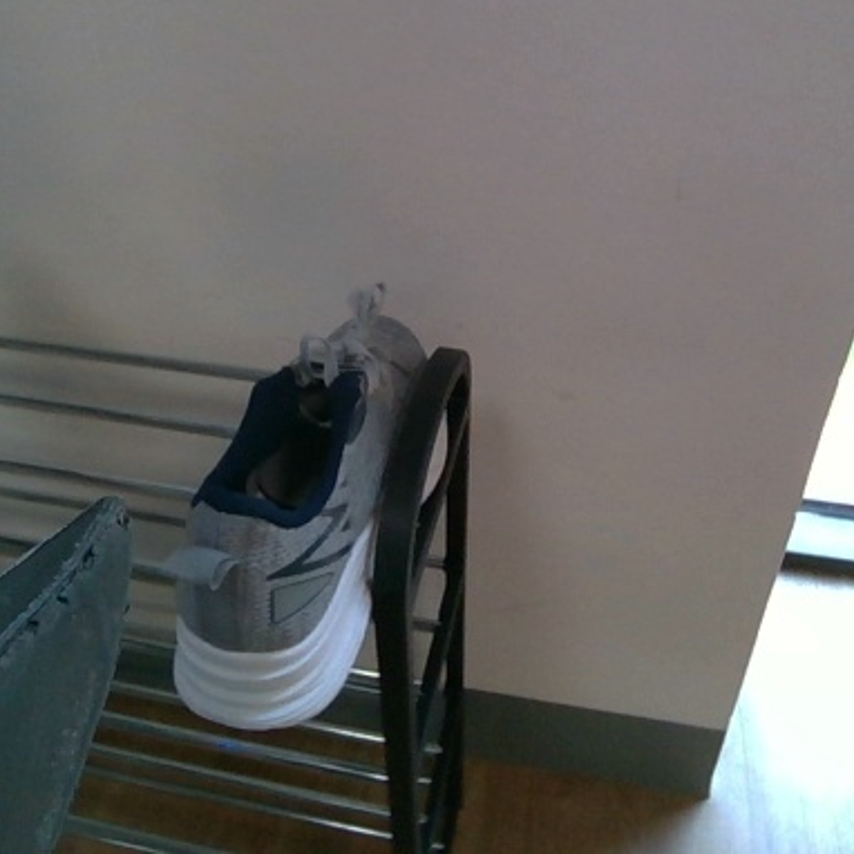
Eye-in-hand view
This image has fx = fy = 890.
Prompt: From the jaws, how far left or right is the placed shoe located at (282,553) in m? Use a full sentence.
Response: The side-to-side move that centers the gripper on the placed shoe located at (282,553) is 0.07 m left.

Prompt: Along the approach axis only, how far from the fingertips to the placed shoe located at (282,553) in m? Use a full sentence.
Response: The axial distance from the jaws to the placed shoe located at (282,553) is 0.21 m.

Prompt: To point my fingers straight at the placed shoe located at (282,553), up or down in my image? Use a full sentence.
Response: The gripper, to aim squarely at the placed shoe located at (282,553), must move in the image down.

